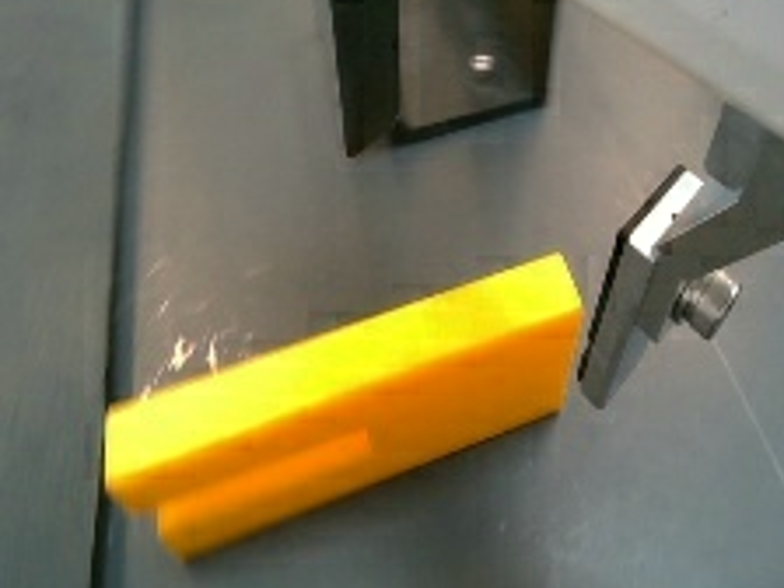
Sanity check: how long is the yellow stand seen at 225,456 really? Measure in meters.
0.149m.
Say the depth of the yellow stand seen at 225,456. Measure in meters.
0.166m.
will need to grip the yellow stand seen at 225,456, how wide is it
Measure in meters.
0.050m.
